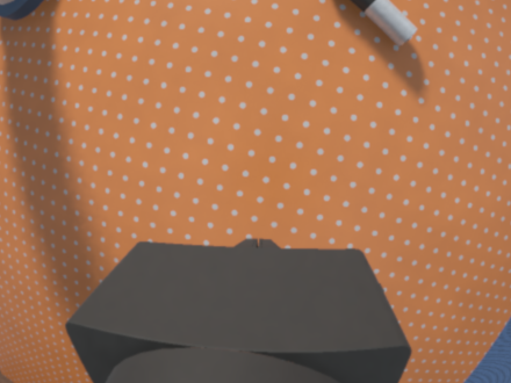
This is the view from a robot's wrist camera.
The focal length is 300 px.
### distance from fingertips to the battery in inches? A rough figure will do. Return JSON.
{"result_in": 6}

### distance from fingertips to point (271, 195) in inches? A rough figure will do. Return JSON.
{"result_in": 2}

### distance from fingertips to point (35, 237) in inches? A rough figure will do. Return JSON.
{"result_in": 9}

### distance from fingertips to point (84, 185) in inches? A rough figure will do. Return JSON.
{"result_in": 6}

